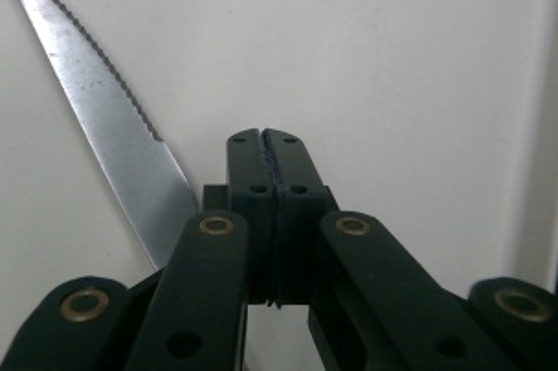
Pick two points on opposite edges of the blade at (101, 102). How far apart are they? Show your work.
Actual size: about 1.8 cm
Endpoints: (76, 116), (128, 88)
Apparent size = sqrt((128 - 76)^2 + (116 - 88)^2) = 59 px
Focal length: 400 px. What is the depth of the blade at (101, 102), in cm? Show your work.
Distance = focal length * actual size / apparent size = 400 * 1.8 / 59 = 12.2 cm
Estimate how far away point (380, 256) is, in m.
0.067
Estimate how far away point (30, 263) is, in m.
0.114
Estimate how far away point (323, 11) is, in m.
0.138
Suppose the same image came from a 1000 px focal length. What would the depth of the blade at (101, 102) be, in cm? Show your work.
Distance = focal length * actual size / apparent size = 1000 * 1.8 / 59 = 30.5 cm
